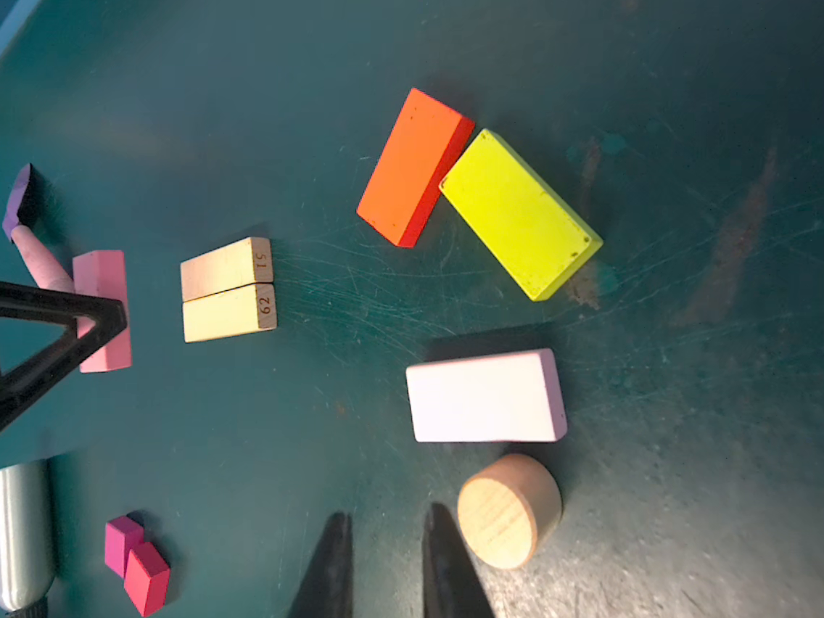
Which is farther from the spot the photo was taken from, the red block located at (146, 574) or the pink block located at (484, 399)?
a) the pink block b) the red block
b)
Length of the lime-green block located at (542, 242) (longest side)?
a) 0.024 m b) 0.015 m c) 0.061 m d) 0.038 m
c)
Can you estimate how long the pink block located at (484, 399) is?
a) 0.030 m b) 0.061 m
b)
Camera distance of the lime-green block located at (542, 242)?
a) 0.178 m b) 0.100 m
a)
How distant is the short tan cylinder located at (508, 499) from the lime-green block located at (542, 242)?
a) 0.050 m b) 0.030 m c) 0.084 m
c)
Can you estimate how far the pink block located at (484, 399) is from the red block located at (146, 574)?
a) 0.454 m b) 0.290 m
b)
